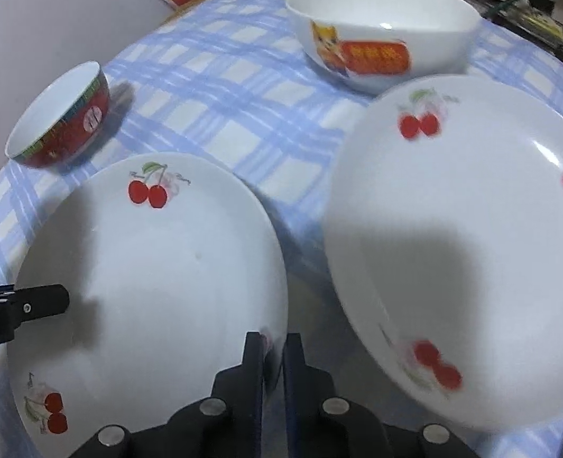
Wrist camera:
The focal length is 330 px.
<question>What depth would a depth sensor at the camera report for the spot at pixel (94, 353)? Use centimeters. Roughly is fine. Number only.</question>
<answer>15</answer>
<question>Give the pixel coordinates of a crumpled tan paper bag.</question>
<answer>Not in frame</answer>
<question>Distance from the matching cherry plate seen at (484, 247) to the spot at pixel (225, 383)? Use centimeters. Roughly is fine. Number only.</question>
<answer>14</answer>
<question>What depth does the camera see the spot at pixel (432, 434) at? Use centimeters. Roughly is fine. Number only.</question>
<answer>6</answer>
